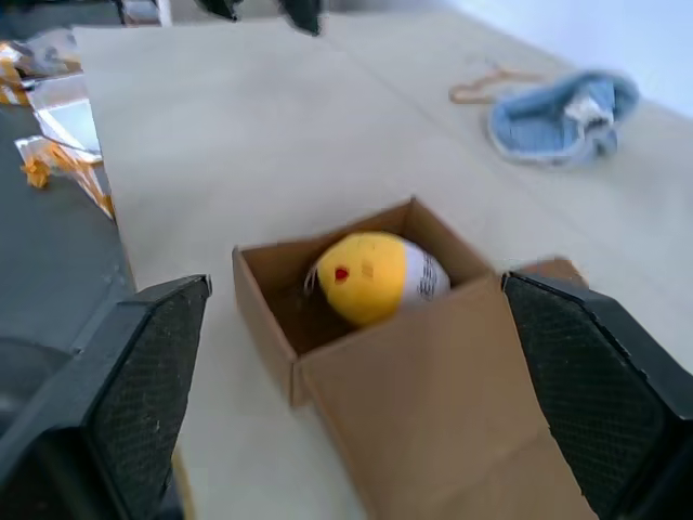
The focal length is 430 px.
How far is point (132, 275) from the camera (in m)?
0.330
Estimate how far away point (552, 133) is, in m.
0.495
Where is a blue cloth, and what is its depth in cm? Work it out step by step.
Location: (563, 113)
Opposite edges: (493, 145), (638, 100)
Size in the image = sqrt((638 - 493)^2 + (145 - 100)^2) = 152 px
Physical size: about 17.2 cm
Distance = focal length * physical size / size in the image = 430 * 17.2 / 152 = 48.7 cm
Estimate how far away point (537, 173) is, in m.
0.489
